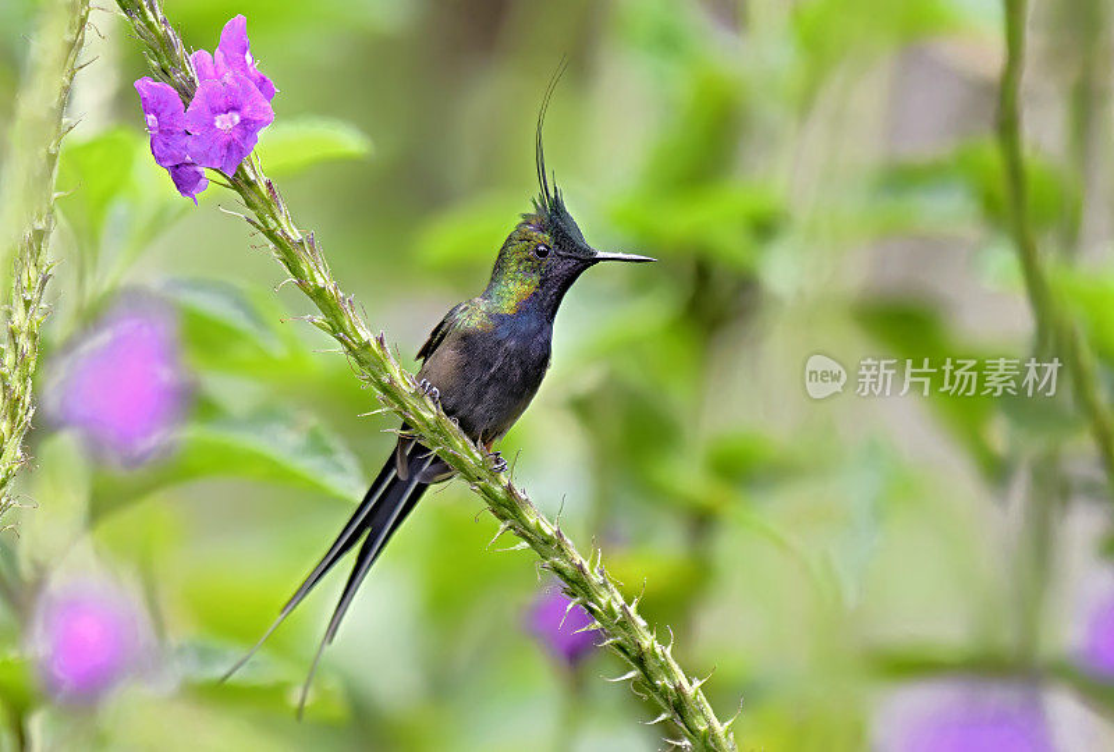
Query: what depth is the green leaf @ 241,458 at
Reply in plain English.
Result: The z-distance from the camera to the green leaf @ 241,458 is 0.403 metres.
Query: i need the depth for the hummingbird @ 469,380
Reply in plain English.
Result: Judging by eye, the hummingbird @ 469,380 is 0.320 metres from the camera.
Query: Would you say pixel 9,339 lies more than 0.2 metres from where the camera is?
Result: yes
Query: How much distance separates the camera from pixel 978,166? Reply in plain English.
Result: In this image, the depth of pixel 978,166 is roughly 0.539 metres.
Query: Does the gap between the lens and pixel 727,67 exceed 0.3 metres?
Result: yes
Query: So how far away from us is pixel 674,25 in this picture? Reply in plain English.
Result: From the lens, pixel 674,25 is about 0.564 metres away.
